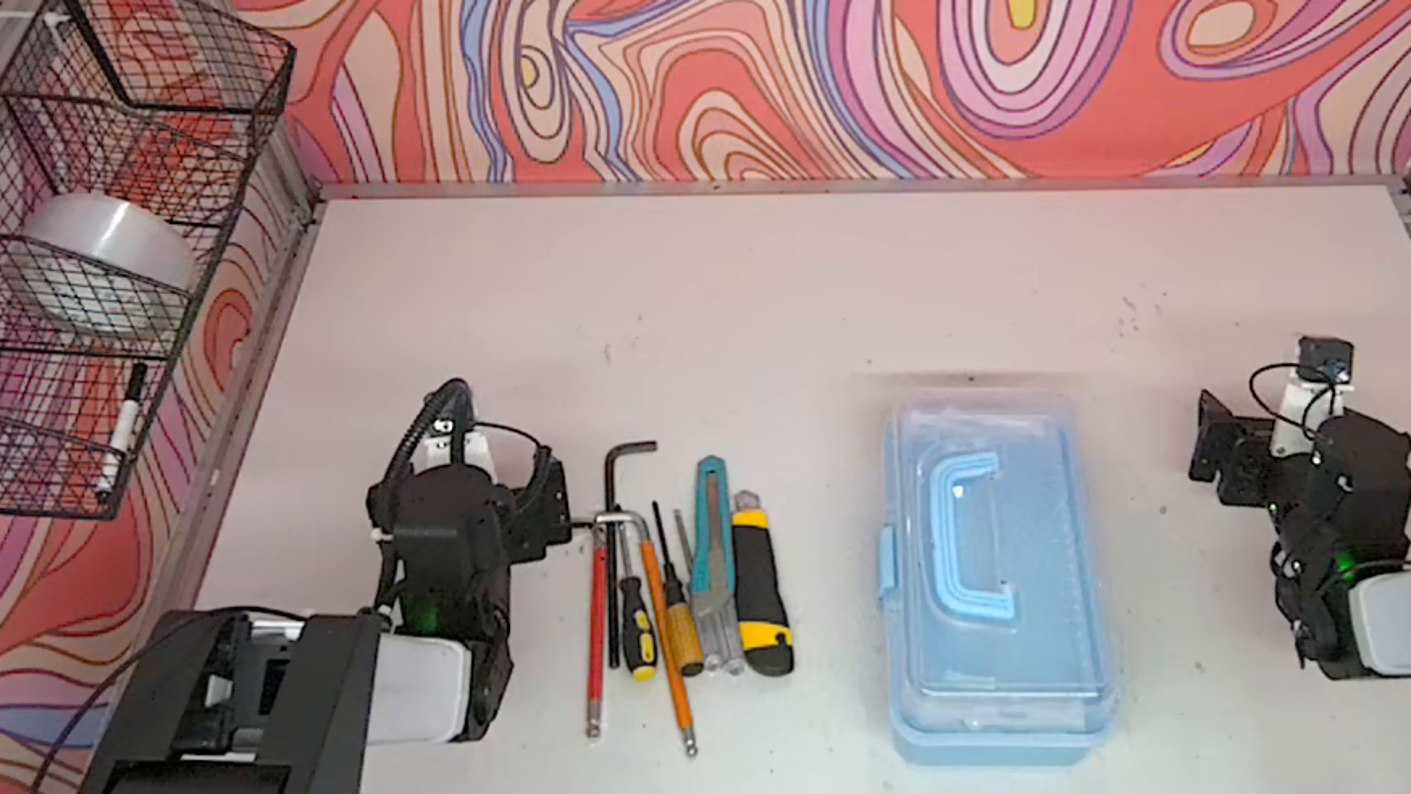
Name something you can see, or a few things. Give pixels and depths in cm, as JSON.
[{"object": "clear tool box lid", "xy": [992, 585], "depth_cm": 81.5}, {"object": "red handled hex key", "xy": [598, 581], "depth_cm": 93.9}, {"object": "blue plastic tool box", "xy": [993, 601], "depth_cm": 81.1}, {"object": "orange handled hex key", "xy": [643, 539], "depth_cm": 97.2}, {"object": "teal utility knife", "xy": [714, 504], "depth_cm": 98.4}, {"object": "orange handled screwdriver", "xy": [686, 617], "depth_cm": 90.7}]
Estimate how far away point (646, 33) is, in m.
1.14
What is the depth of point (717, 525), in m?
0.96
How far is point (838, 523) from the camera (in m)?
0.98
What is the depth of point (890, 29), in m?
1.15
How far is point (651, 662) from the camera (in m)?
0.89
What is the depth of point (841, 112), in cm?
122.1
